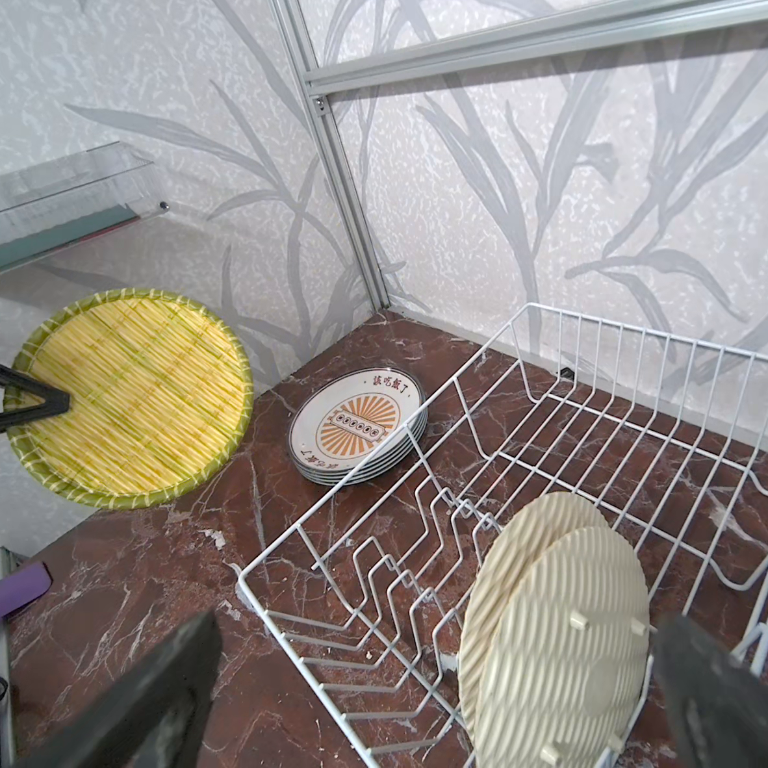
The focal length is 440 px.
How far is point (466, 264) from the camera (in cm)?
72.5
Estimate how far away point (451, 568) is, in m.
0.447
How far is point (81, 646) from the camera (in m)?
0.494
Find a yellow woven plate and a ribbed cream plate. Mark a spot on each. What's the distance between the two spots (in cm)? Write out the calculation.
Yellow woven plate: pixel (149, 366), depth: about 38.5 cm
Ribbed cream plate: pixel (561, 512), depth: about 30.5 cm
Difference across the image: about 35.2 cm
Depth difference = 38.5 - 30.5 = 8.0 cm
Distance = sqrt(difference across the image^2 + depth difference^2) = sqrt(35.2^2 + 8.0^2) = 36.1 cm
